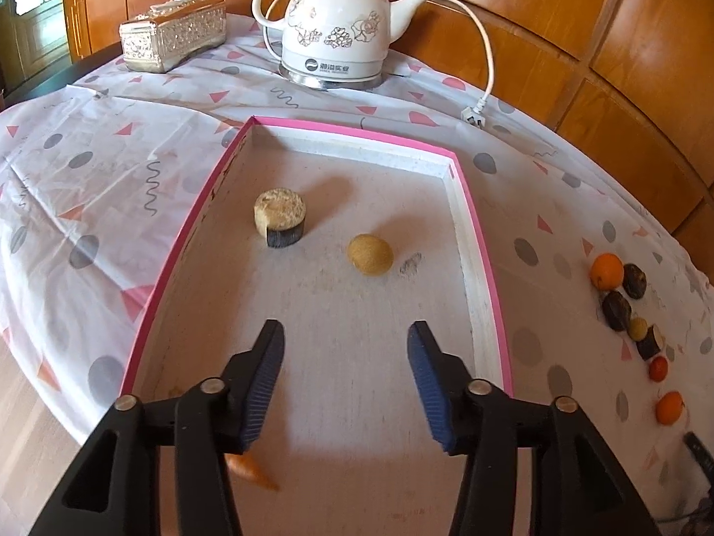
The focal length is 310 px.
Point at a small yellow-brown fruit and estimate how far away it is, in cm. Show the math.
Position in the image: (370, 254)
Endpoints: (355, 236), (386, 272)
Size in the image = √((386 - 355)² + (272 - 236)²) = 48 px
True size ≈ 2.8 cm
Distance from the camera = focal length × true size / size in the image = 310 × 2.8 / 48 = 18.1 cm
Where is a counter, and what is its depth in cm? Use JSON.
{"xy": [99, 159], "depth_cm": 22.4}
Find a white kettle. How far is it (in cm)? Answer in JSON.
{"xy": [340, 37], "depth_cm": 30.1}
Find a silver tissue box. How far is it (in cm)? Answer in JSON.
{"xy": [173, 33], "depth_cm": 32.6}
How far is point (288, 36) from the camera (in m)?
0.322
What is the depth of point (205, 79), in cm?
33.3
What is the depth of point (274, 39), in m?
0.397
